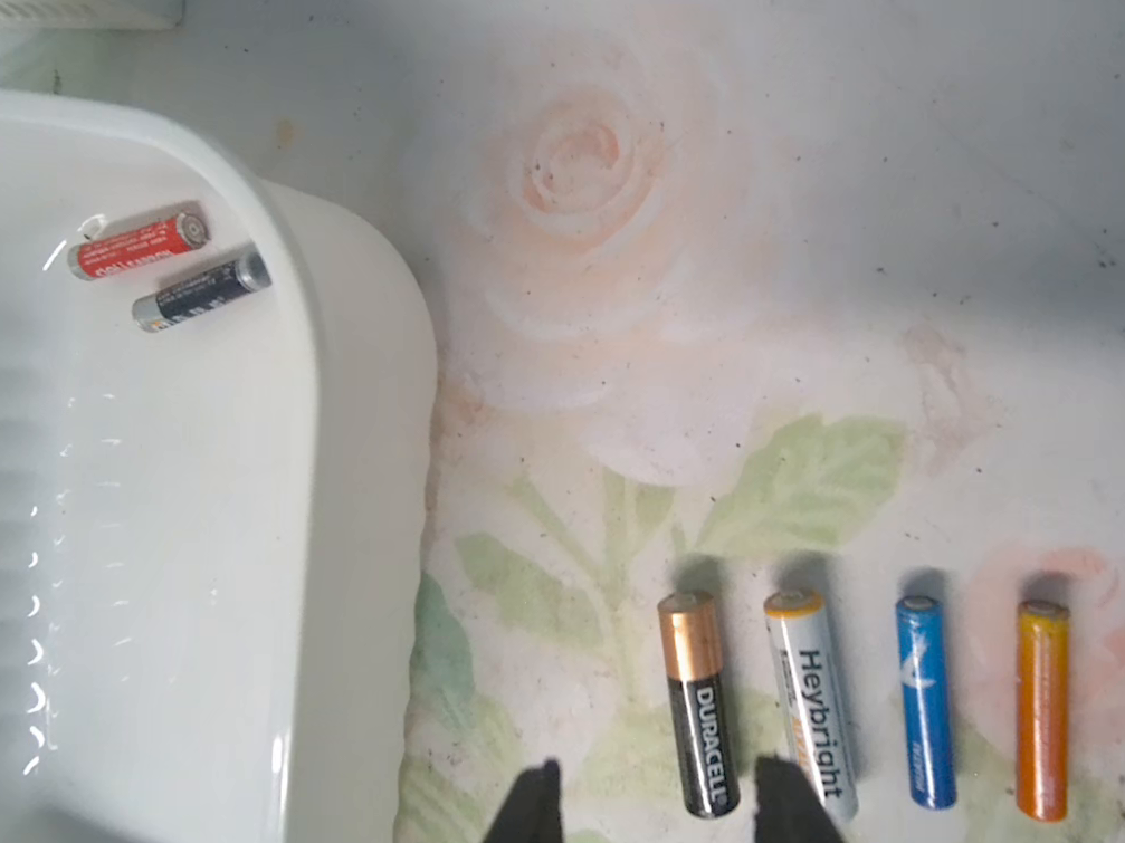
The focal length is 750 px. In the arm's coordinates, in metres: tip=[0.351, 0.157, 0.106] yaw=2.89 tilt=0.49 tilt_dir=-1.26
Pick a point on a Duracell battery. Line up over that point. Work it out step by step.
Duracell battery: at (692, 609)
Going straight down, the gripper lands at: (745, 560)
Gap right in the picture ≈ -0.011 m
Gap up in the picture ≈ -0.009 m
Picture right, in the arm's axes = (cos(yaw), sin(yaw)) = (cos(2.89), sin(2.89)) = (-0.969, 0.249)
Picture up, in the arm's axes = (-sin(yaw), cos(yaw)) = (-0.249, -0.969)
Move = gap right × picture right + gap up × picture up = -0.011 × (-0.969, 0.249) + (-0.009) × (-0.249, -0.969) = (0.013, 0.006) m
New position = tip + move = (0.351, 0.157) + (0.013, 0.006) = (0.364, 0.163) m
Distance to move = √(0.013² + 0.006²) = 0.014 m
Lined up already (within 0.02 m)? 0.014 < 0.02, so yes
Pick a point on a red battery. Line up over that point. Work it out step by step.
Red battery: at (178, 232)
Going straight down, the gripper lands at: (745, 560)
Gap right in the picture ≈ -0.159 m
Gap up in the picture ≈ 0.078 m
Picture right, in the arm's axes = (cos(yaw), sin(yaw)) = (cos(2.89), sin(2.89)) = (-0.969, 0.249)
Picture up, in the arm's axes = (-sin(yaw), cos(yaw)) = (-0.249, -0.969)
Move = gap right × picture right + gap up × picture up = -0.159 × (-0.969, 0.249) + 0.078 × (-0.249, -0.969) = (0.135, -0.115) m
New position = tip + move = (0.351, 0.157) + (0.135, -0.115) = (0.486, 0.042) m
Distance to move = √(0.135² + (-0.115)²) = 0.177 m
Lined up already (within 0.02 m)? 0.177 ≥ 0.02, so no
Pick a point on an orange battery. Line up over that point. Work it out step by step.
Orange battery: at (1042, 623)
Going straight down, the gripper lands at: (745, 560)
Gap right in the picture ≈ 0.064 m
Gap up in the picture ≈ -0.005 m
Picture right, in the arm's axes = (cos(yaw), sin(yaw)) = (cos(2.89), sin(2.89)) = (-0.969, 0.249)
Picture up, in the arm's axes = (-sin(yaw), cos(yaw)) = (-0.249, -0.969)
Move = gap right × picture right + gap up × picture up = 0.064 × (-0.969, 0.249) + (-0.005) × (-0.249, -0.969) = (-0.061, 0.021) m
New position = tip + move = (0.351, 0.157) + (-0.061, 0.021) = (0.290, 0.178) m
Distance to move = √((-0.061)² + 0.021²) = 0.065 m
Lined up already (within 0.02 m)? 0.065 ≥ 0.02, so no
